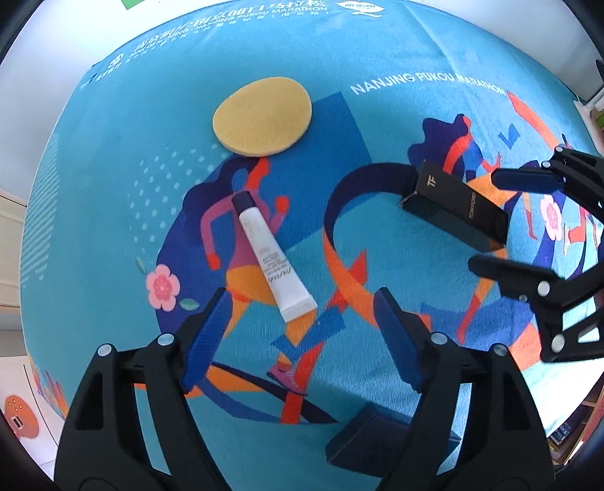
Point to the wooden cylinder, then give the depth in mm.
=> No wooden cylinder in view, so I can't say.
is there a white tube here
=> yes
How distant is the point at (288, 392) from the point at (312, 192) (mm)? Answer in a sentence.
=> My estimate is 128mm.
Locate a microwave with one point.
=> I can't answer that: there isn't a microwave in the photo.
